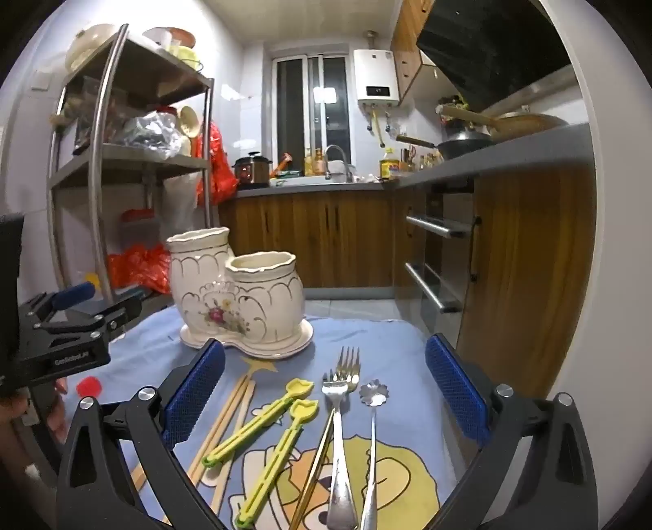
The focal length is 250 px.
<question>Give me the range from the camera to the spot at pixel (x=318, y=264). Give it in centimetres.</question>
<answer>167.8 cm</answer>
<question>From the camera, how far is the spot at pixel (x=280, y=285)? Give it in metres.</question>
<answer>0.255 m</answer>
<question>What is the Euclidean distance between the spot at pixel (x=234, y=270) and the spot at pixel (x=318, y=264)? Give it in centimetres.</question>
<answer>143.5 cm</answer>
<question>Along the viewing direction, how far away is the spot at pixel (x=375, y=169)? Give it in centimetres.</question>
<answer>195.5 cm</answer>
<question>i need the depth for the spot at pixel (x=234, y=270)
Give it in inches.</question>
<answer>9.6 in</answer>
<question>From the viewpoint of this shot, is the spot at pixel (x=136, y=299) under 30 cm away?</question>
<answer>Yep</answer>
